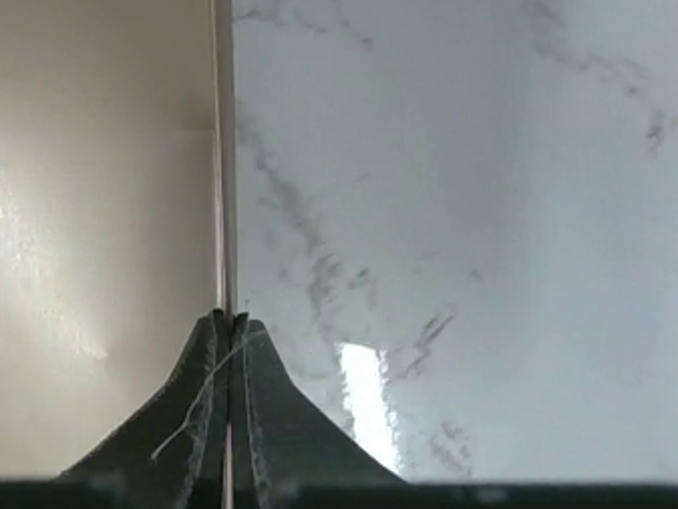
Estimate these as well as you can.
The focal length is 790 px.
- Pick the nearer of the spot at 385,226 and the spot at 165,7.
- the spot at 165,7
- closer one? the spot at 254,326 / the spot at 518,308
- the spot at 254,326
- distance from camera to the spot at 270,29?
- roughly 0.252 meters
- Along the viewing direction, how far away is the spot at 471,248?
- roughly 0.247 meters
